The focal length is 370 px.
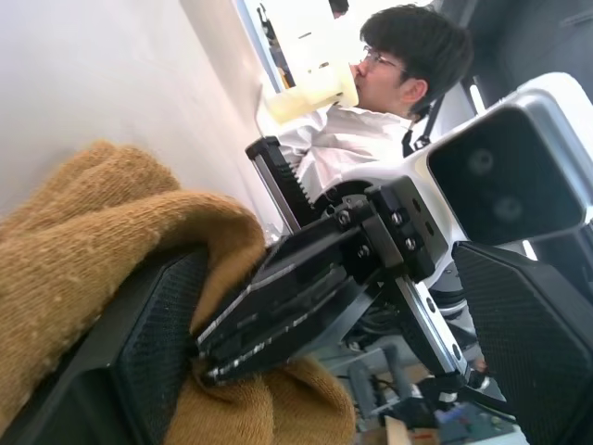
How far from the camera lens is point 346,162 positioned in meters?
0.886

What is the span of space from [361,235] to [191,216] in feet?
0.207

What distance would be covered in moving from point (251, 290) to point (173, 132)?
0.394 feet

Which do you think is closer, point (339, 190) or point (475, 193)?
point (475, 193)

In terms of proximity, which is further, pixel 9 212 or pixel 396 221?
pixel 396 221

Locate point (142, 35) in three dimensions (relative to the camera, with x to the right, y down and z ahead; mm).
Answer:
(-80, -96, 185)

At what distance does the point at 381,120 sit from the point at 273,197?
833 mm

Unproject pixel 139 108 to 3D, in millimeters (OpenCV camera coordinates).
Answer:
(-68, -49, 155)

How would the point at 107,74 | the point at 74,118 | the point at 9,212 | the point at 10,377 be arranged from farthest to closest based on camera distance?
the point at 107,74
the point at 74,118
the point at 9,212
the point at 10,377

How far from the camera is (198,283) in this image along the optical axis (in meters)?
0.089

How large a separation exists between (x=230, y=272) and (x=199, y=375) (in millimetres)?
26

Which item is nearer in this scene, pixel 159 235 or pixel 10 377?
pixel 10 377

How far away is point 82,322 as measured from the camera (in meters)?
0.061

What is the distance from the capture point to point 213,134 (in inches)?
9.33

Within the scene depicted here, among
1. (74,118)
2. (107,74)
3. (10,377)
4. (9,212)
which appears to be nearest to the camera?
(10,377)

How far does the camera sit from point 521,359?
2.74 inches

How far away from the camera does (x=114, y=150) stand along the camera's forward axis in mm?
94

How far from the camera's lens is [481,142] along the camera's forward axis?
116 millimetres

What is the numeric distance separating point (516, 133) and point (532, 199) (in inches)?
0.80

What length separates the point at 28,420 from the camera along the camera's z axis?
0.052 meters

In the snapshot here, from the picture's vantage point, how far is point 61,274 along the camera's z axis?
0.202ft

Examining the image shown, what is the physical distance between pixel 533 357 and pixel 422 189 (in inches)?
3.13

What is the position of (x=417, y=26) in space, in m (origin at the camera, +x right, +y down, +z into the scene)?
(0.281, -0.462, 0.846)
